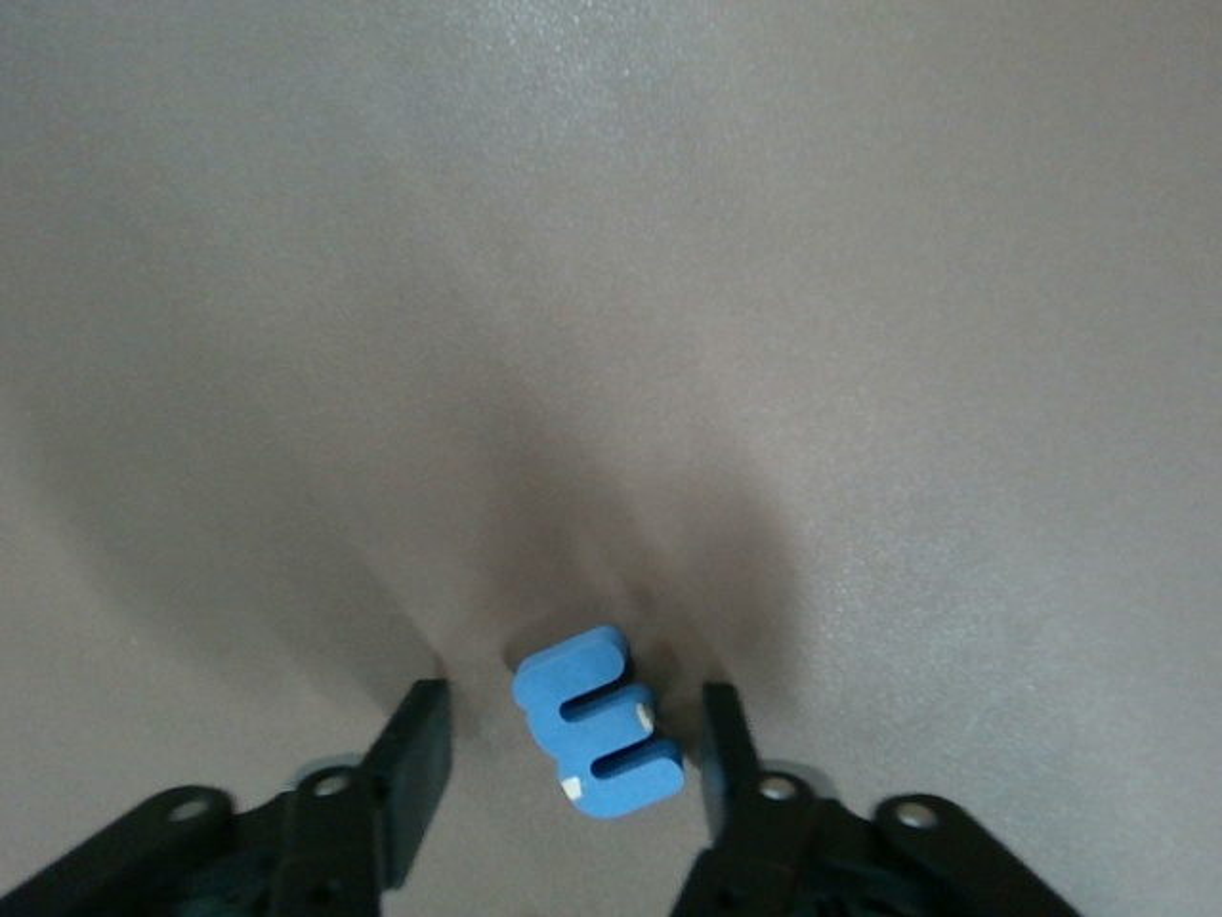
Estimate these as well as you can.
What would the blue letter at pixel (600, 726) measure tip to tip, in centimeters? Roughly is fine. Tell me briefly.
4 cm end to end.

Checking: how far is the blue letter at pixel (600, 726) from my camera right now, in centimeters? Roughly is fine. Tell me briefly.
About 15 cm from the camera.

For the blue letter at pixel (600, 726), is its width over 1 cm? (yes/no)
yes

